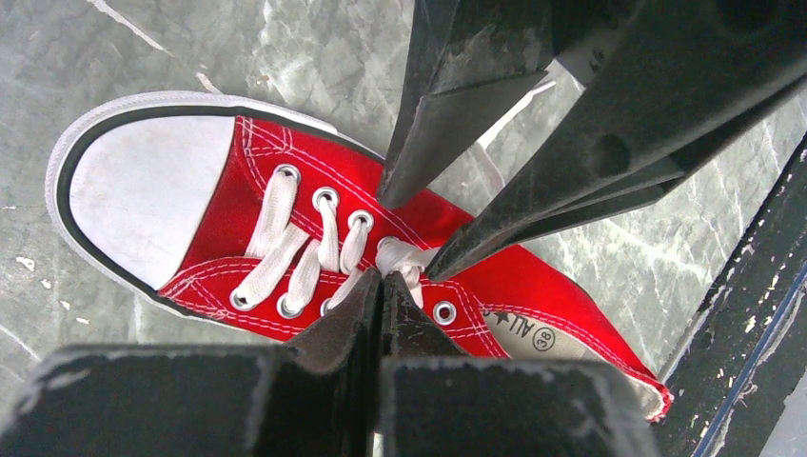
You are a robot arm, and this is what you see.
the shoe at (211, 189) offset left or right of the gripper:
left by 5.9 centimeters
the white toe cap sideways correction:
left by 7.6 centimeters
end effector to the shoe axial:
1.8 centimeters
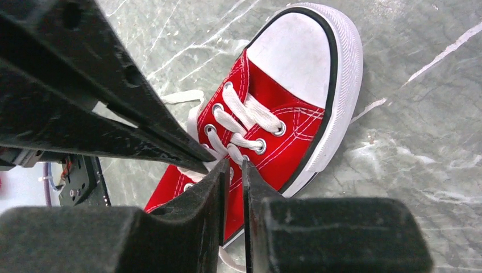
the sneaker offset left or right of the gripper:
right by 2.1 centimeters
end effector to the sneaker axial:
1.7 centimeters
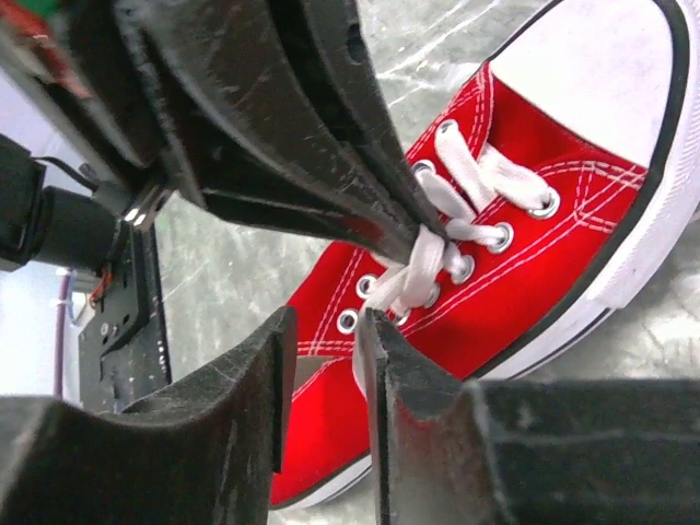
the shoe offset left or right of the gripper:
right by 6.8 centimeters
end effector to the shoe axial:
2.9 centimeters
